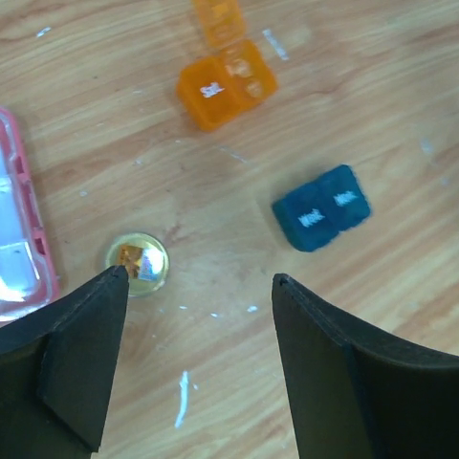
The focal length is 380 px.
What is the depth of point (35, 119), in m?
0.223
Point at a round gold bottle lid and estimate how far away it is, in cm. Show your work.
Position in the image: (137, 251)
Opposite edges: (118, 236), (160, 287)
Size in pixels = √((160 - 118)² + (287 - 236)²) = 66 px
Actual size ≈ 4.0 cm
Distance = focal length · actual size / size in pixels = 380 · 4.0 / 66 = 23.0 cm
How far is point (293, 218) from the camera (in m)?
0.234
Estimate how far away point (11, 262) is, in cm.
20.8
